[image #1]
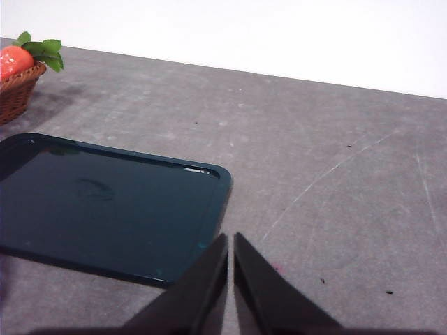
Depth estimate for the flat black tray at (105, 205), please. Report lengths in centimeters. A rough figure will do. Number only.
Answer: 30
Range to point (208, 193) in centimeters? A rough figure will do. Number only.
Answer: 33
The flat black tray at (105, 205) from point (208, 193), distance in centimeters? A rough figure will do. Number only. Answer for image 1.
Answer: 10
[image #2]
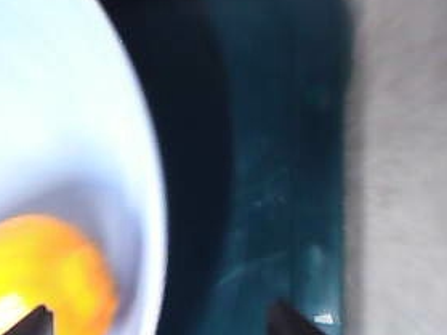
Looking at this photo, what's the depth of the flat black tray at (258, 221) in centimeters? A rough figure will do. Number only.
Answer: 19
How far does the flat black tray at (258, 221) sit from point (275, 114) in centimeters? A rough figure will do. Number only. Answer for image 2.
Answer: 3
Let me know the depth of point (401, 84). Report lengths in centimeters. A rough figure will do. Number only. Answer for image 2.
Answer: 18
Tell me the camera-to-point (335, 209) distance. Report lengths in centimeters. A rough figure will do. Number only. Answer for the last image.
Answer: 18
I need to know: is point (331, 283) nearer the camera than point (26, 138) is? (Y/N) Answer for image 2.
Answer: Y.
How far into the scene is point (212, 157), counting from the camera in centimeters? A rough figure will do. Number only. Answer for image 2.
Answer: 20
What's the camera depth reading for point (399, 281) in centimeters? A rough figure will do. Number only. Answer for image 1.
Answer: 26
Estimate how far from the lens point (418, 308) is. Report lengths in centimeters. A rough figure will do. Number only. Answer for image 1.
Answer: 24
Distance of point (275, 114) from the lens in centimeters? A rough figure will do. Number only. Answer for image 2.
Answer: 19
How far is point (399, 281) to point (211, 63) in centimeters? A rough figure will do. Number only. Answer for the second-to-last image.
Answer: 59
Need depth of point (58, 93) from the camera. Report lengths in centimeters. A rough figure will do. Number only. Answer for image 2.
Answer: 21
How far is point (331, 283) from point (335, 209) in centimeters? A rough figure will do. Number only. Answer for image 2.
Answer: 2
